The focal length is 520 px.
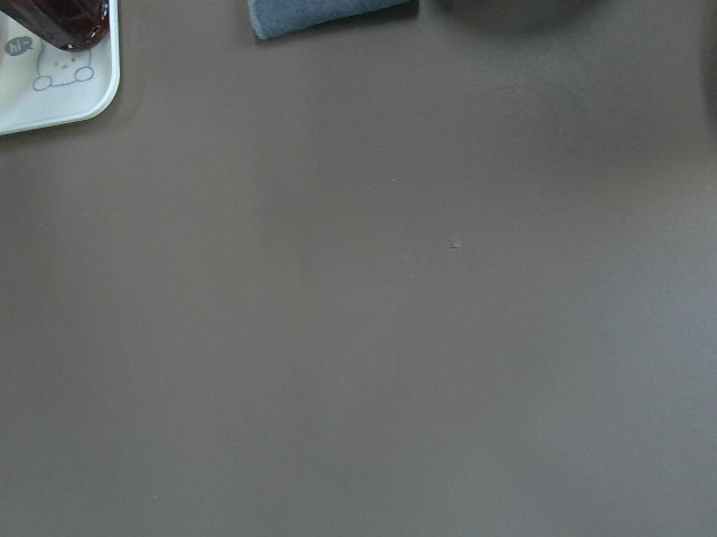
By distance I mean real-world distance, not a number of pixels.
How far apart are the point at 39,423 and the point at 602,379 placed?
418 mm

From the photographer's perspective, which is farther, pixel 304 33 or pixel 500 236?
pixel 304 33

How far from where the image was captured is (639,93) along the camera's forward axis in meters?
0.325

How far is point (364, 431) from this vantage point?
1.152 ft

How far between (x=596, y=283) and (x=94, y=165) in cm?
38.2

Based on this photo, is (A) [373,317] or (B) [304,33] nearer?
(A) [373,317]

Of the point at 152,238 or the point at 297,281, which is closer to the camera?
the point at 297,281

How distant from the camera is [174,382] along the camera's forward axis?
1.265 feet

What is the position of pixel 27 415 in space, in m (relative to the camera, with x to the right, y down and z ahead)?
(-0.266, 0.120, 0.414)

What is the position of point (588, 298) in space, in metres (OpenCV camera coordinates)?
(0.143, 0.020, 0.324)

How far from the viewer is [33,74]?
433mm

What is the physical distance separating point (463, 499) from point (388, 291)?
143 millimetres

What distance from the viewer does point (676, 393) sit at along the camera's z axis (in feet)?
1.015

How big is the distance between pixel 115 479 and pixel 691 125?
0.466 m

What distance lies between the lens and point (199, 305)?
1.262 ft

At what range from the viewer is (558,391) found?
325mm

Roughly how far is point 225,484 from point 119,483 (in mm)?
88

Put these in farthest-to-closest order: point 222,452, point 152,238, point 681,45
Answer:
point 152,238 > point 222,452 > point 681,45

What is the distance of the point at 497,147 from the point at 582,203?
0.212ft

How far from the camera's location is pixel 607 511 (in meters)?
0.314

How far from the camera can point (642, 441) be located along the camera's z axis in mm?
312

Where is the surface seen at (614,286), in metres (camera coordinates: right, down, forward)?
(0.158, 0.013, 0.321)

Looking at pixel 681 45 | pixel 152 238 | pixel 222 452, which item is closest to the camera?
pixel 681 45
